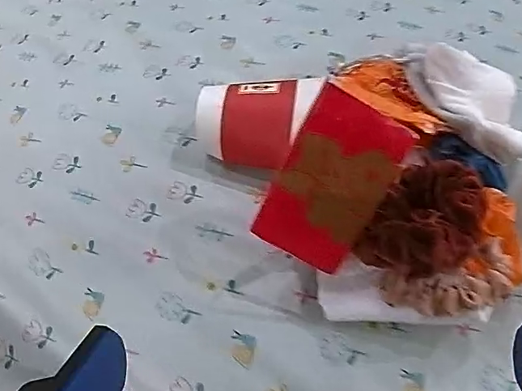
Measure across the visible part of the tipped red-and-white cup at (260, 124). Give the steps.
Actual size ≈ 6.4 cm
Edge pixels: (257, 82), (264, 173)
Size in the image = sqrt((264 - 257)^2 + (173 - 82)^2) = 91 px
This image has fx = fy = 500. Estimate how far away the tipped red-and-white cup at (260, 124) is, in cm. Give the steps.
Depth = focal length * actual size / size in the image = 500 * 6.4 / 91 = 35.2 cm
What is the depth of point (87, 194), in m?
0.328
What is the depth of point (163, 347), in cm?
26.9
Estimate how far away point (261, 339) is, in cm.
27.6
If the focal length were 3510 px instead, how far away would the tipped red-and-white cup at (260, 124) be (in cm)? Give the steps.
Depth = focal length * actual size / size in the image = 3510 * 6.4 / 91 = 246.9 cm
